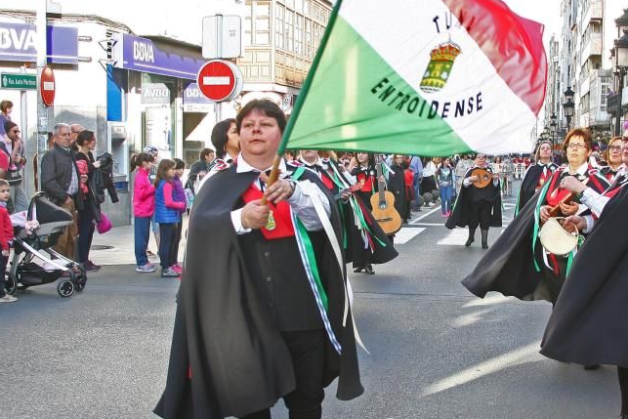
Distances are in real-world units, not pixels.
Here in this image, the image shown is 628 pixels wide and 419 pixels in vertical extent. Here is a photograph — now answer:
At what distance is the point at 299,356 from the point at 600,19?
7249 cm

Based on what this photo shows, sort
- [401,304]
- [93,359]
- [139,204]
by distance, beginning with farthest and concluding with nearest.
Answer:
[139,204]
[401,304]
[93,359]

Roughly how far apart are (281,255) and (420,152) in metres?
0.87

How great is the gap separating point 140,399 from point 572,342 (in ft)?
9.12

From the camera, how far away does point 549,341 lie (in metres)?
5.46

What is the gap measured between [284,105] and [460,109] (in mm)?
34796

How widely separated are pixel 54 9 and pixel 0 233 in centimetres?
1078

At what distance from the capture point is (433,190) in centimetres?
3089

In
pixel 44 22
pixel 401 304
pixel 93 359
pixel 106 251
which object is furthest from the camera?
pixel 44 22

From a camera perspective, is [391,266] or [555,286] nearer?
[555,286]

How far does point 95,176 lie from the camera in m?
13.0

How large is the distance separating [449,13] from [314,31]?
40.2 m

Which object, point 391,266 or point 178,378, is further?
point 391,266

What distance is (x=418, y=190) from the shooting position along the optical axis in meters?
28.1

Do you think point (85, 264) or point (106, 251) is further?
point (106, 251)

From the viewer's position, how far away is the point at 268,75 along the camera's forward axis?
36.9 meters

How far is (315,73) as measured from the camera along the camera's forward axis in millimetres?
3620

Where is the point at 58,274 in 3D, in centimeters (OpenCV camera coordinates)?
(-274, 70, 1079)

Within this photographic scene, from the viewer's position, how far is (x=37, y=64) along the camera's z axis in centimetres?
1838

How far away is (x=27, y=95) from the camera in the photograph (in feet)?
71.2

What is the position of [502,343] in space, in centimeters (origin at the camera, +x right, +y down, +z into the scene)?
(159, 113, 823)

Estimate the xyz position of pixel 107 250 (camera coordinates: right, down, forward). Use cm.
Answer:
(-322, 65, 1571)

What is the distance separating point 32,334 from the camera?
340 inches
